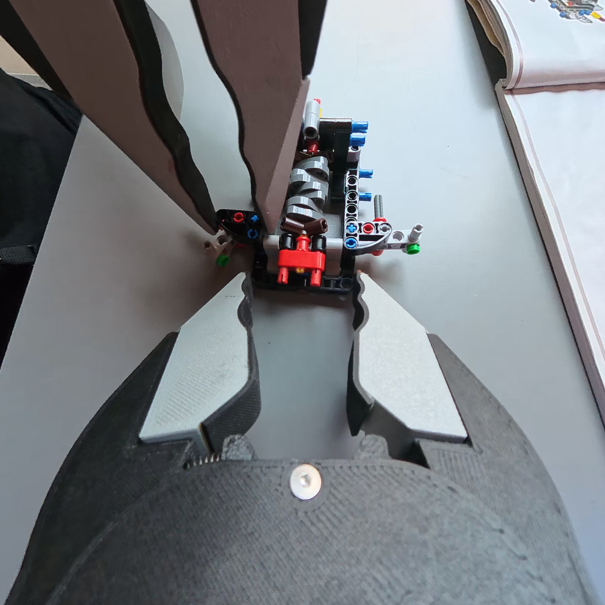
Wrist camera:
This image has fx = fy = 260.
How far off is the spot at pixel (391,433) from whoever took this picture?
Answer: 6.5 cm.
I need to know which of the spot at pixel (119,51) and the spot at pixel (352,64) is farther from the camera.
Answer: The spot at pixel (352,64).
More than 34 cm between the camera and the spot at pixel (491,173)? Reply YES or NO.
Answer: NO.
Depth to the spot at pixel (66,263), please.
Answer: 15.4 cm.
Depth estimate for the spot at pixel (153,259), please.
Answer: 15.6 cm.
Along the viewing direction, how far away is the spot at pixel (338,146)?
Answer: 13.8 cm.
